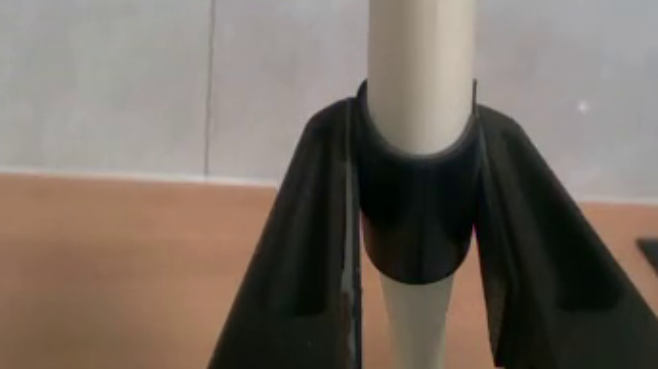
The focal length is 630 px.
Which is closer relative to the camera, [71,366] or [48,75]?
[71,366]

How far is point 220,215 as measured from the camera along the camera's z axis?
68.0 centimetres

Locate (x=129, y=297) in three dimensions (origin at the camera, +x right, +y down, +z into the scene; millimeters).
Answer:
(-178, 100, 568)

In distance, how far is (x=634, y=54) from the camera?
25.46 inches

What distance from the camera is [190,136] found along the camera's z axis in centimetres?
70.9

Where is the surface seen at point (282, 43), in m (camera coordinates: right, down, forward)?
(-0.048, -0.146, 0.633)

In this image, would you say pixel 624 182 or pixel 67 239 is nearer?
pixel 67 239

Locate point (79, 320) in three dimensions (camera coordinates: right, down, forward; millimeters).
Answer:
(-209, 114, 537)

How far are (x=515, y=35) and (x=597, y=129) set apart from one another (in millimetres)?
177

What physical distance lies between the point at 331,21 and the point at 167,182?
261 mm

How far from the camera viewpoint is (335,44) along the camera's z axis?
0.63 m

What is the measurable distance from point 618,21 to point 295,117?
0.36 metres

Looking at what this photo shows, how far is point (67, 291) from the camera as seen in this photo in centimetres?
55.9

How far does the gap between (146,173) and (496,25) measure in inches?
16.57

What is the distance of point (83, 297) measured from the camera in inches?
21.97

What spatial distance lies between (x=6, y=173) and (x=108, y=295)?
0.676 feet

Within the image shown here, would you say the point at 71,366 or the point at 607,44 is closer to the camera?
the point at 71,366

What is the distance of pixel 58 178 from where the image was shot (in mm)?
673

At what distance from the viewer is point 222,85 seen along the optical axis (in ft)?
2.17

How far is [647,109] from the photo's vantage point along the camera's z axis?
0.70 metres

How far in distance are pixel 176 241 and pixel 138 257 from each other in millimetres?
42
